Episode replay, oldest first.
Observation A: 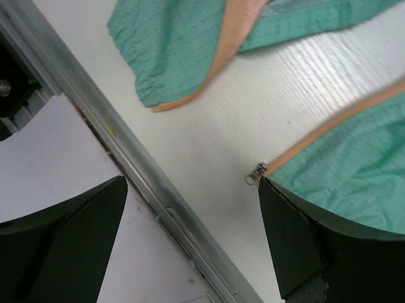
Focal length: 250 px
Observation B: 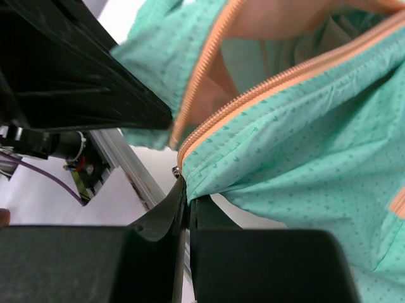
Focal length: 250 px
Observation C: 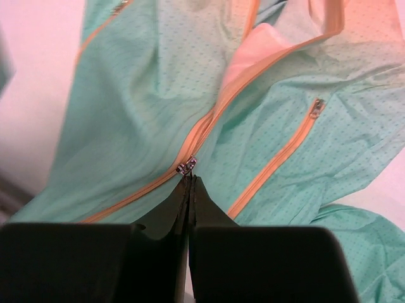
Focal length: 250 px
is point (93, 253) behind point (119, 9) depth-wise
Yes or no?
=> no
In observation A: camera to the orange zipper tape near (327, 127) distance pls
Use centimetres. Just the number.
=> 21.4
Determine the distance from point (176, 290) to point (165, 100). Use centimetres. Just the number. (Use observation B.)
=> 10.0
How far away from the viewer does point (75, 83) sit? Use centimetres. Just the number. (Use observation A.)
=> 28.7
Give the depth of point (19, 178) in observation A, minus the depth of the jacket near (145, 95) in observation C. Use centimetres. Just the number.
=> 7.0
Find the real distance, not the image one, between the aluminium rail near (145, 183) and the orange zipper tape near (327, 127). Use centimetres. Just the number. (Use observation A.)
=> 19.6
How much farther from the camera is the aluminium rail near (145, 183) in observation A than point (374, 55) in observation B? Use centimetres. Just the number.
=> 15.2
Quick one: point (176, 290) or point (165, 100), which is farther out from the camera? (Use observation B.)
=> point (165, 100)
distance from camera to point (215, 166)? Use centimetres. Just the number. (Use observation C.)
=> 24.5
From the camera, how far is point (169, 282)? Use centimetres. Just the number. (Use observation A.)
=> 28.4
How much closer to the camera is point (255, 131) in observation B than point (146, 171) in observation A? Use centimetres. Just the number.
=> 17.5
